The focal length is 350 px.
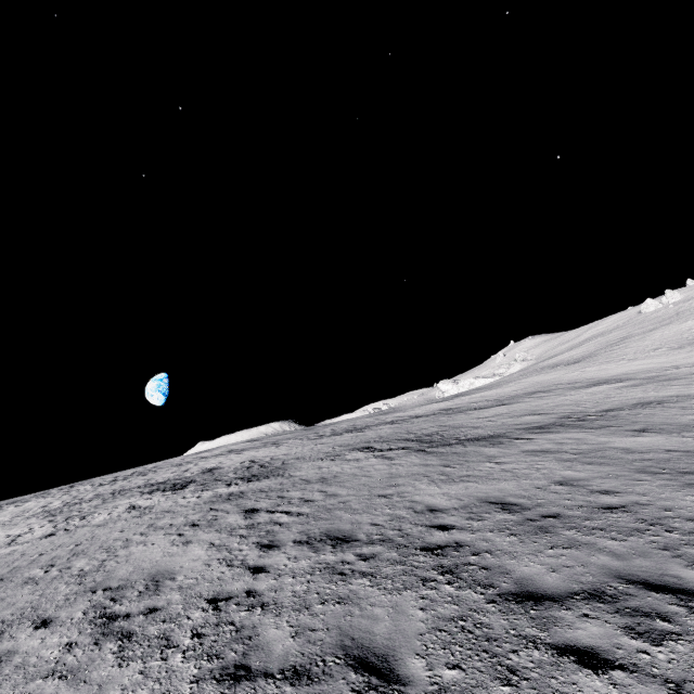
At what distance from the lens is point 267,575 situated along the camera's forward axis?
23.0ft

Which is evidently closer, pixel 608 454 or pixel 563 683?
pixel 563 683

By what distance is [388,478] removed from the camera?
13.1 m

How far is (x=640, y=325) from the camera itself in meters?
60.0

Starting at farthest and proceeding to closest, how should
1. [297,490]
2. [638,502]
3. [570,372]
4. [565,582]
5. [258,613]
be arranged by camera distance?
[570,372] → [297,490] → [638,502] → [258,613] → [565,582]

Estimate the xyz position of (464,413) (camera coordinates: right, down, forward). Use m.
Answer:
(10.07, 5.71, 29.69)

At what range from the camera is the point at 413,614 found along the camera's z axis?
505 centimetres

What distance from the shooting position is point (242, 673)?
14.6ft

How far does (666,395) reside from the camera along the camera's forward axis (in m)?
20.6

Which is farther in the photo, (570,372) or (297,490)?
(570,372)

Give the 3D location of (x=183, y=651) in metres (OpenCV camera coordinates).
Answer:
(-2.41, 4.50, 5.13)

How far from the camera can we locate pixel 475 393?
50.0 m

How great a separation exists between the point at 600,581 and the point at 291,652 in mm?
4543

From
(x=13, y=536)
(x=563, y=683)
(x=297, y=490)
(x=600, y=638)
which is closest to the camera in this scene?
(x=563, y=683)

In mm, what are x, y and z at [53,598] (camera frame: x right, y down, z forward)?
(-6733, 5762, 7965)

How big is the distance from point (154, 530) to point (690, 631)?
1356 centimetres

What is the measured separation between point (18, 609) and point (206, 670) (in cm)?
643

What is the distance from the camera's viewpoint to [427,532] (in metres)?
7.74

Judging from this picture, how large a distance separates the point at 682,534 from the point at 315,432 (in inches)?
1658

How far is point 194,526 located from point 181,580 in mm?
4278

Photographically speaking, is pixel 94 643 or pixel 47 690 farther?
pixel 94 643

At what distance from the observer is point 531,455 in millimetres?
12852

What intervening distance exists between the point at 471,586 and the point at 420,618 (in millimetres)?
1095
